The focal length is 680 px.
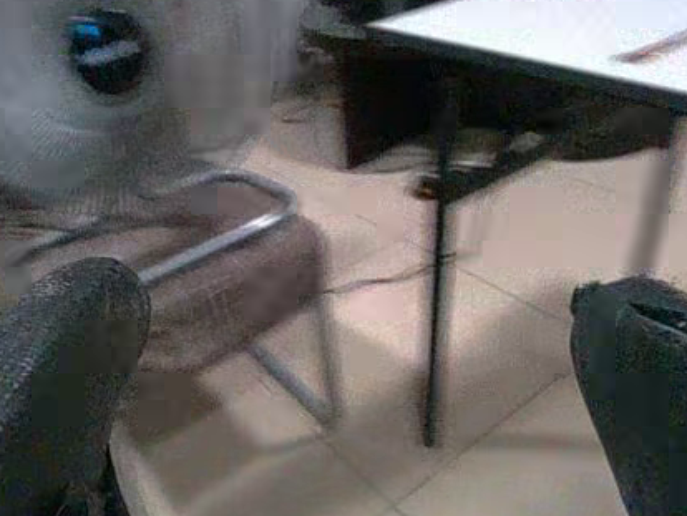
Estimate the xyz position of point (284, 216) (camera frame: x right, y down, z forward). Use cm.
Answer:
(-8.3, -5.8, 94.1)

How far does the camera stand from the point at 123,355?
0.090 m

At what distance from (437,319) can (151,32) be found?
1.755 ft

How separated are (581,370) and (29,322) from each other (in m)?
0.073

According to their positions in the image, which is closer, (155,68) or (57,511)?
(57,511)

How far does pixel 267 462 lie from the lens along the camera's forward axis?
111.1 centimetres

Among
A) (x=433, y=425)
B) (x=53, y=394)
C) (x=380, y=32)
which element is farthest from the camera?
(x=433, y=425)

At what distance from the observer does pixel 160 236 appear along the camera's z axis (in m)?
0.928

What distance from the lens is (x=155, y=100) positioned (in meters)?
0.786

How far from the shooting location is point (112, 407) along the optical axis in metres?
0.087

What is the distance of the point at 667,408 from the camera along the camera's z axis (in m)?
0.077

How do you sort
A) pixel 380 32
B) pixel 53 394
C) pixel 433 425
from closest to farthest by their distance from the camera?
pixel 53 394 < pixel 380 32 < pixel 433 425

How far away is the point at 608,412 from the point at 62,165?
789mm

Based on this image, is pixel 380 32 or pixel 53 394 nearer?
pixel 53 394

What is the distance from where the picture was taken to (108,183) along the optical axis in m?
0.873

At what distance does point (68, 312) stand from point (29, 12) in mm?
744

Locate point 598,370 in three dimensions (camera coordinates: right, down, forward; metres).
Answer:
(0.034, 0.015, 0.092)

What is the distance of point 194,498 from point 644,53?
0.881m

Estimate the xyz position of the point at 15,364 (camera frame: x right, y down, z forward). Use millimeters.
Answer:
(-33, 11, 66)

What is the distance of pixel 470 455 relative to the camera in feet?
3.538

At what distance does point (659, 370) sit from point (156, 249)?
0.870 meters

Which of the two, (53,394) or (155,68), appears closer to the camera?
(53,394)

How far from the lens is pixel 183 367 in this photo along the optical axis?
0.858 meters
